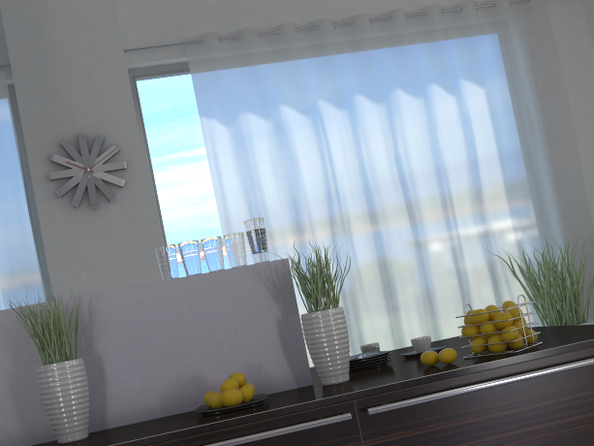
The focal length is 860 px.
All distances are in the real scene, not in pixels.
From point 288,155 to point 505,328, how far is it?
355 centimetres

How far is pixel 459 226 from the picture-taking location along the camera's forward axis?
6.37m

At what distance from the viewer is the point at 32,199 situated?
5841mm

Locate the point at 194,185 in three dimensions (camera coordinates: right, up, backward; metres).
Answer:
(-0.73, 0.26, -6.14)

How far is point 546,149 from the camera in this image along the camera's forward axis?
663cm

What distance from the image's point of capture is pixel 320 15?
6399 millimetres

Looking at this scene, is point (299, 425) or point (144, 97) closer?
point (299, 425)

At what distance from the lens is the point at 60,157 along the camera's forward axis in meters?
5.63

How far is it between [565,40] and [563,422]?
15.9ft

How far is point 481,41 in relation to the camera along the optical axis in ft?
21.5

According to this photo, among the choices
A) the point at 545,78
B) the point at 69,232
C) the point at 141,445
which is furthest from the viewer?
the point at 545,78

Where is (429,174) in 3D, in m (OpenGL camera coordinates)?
(0.96, 0.35, -6.31)

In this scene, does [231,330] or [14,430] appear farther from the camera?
[231,330]

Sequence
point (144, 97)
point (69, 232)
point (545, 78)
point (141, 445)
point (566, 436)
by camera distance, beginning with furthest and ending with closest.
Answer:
1. point (545, 78)
2. point (144, 97)
3. point (69, 232)
4. point (566, 436)
5. point (141, 445)

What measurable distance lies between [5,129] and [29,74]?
400 millimetres

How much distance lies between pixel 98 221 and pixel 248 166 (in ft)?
3.65

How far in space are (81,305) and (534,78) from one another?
483 centimetres

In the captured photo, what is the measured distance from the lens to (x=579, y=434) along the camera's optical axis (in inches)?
103

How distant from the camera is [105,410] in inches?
109

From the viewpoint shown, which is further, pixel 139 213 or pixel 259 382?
pixel 139 213

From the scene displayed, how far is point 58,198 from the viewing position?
222 inches

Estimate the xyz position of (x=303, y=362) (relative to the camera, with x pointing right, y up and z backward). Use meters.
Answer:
(0.02, -0.48, -2.94)

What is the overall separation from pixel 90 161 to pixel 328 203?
1662 mm
